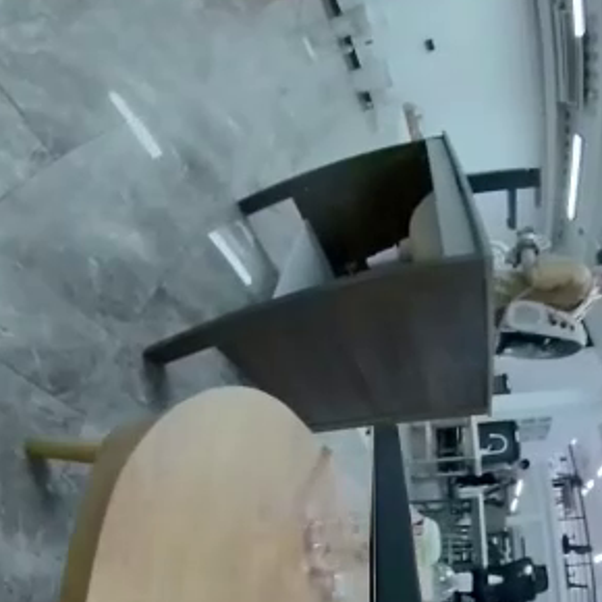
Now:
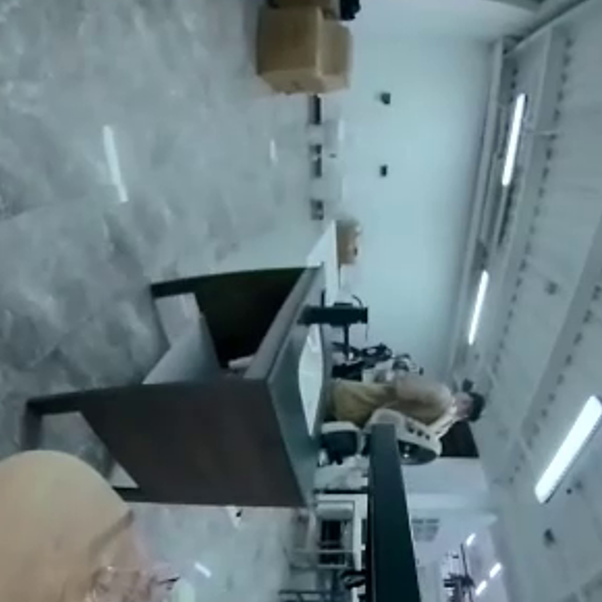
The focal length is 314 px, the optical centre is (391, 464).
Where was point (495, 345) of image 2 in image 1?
[600, 217]
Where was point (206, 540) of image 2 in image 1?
[345, 463]
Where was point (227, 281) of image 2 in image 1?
[323, 177]
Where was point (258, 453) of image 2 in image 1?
[449, 355]
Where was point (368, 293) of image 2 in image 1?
hidden
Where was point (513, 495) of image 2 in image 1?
out of view
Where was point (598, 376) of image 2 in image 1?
out of view
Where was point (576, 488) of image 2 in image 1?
out of view
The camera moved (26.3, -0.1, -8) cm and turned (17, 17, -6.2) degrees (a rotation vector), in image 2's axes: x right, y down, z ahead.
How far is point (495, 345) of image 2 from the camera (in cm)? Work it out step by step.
In image 1: (600, 217)
Lens distortion: too large to triangulate
Depth by eye ≈ 445.0 cm
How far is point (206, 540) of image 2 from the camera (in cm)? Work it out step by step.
In image 1: (345, 463)
Lens distortion: too large to triangulate
Depth by eye ≈ 157.7 cm
